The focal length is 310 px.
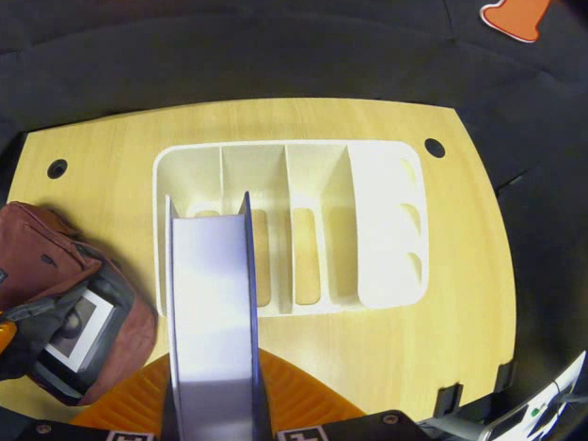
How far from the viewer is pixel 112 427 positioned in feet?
0.204

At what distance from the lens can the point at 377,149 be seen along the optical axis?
386 mm

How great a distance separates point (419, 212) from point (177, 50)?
16.76 inches

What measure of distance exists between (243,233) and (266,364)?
0.068m

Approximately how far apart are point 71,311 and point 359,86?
71.9cm

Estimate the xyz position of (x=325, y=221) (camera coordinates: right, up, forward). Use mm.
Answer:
(56, -2, 519)

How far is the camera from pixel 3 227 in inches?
13.61

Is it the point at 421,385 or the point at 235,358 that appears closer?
the point at 235,358

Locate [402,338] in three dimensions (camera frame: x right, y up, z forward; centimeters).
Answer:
(20.3, -22.5, 47.5)

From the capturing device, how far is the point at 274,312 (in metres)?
0.458

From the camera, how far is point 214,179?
1.428 ft

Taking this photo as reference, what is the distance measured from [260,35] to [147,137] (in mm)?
344

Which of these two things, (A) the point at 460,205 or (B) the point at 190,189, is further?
(A) the point at 460,205

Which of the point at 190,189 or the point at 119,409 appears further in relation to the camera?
the point at 190,189

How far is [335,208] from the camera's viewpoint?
18.42 inches

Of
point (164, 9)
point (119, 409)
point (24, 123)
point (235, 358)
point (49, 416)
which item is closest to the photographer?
point (119, 409)

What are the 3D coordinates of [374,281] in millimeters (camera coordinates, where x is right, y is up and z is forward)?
(104, -83, 366)

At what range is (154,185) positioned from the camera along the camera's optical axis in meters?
0.340

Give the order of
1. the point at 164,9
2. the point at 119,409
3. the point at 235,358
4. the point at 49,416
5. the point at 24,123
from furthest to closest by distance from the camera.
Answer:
the point at 24,123, the point at 49,416, the point at 164,9, the point at 235,358, the point at 119,409

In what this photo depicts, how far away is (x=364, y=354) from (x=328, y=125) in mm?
494

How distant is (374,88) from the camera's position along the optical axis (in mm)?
569

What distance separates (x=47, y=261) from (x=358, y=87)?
686mm

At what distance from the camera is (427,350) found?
0.475m
